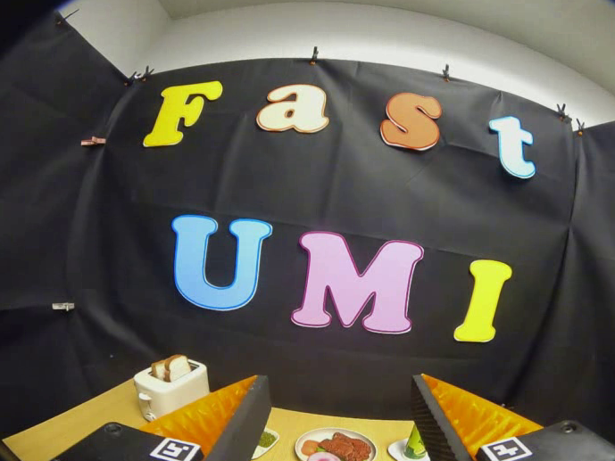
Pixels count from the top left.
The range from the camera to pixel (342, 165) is 31.8 inches.
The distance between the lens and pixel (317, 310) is 30.7 inches.
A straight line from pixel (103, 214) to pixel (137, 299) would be 15.7 inches long.
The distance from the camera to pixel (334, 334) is 30.2 inches.
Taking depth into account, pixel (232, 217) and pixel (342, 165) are 14.0 inches apart.
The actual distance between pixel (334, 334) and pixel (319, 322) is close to 2.3 inches.
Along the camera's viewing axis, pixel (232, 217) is 33.1 inches out.
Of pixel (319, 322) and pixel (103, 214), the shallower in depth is pixel (319, 322).
